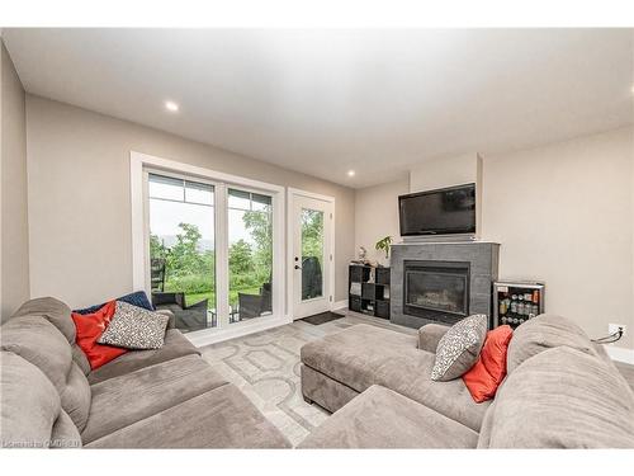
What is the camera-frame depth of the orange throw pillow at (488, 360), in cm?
123.2
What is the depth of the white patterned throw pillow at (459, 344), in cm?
130.5
